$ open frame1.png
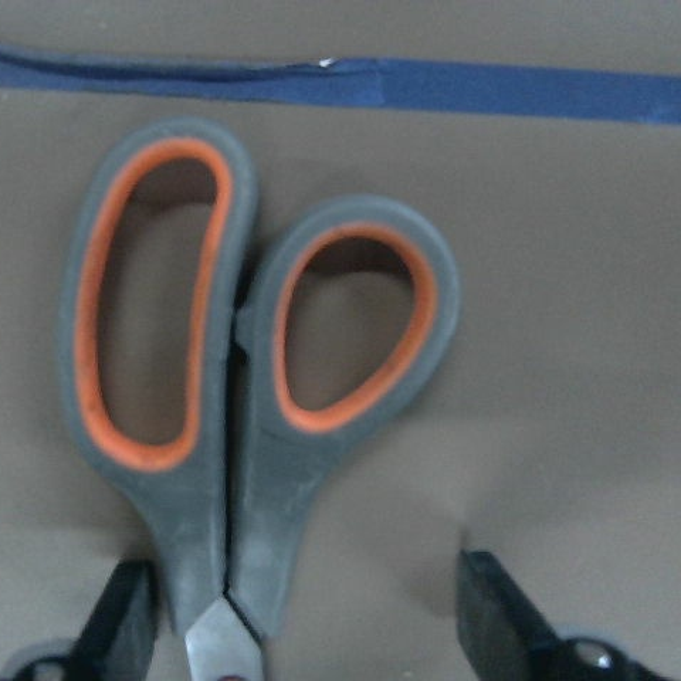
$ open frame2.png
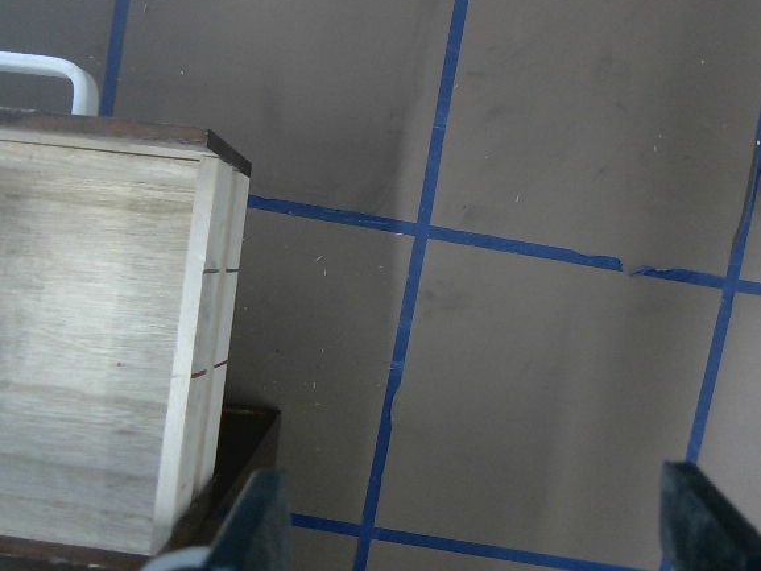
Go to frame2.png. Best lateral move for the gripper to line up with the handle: left.
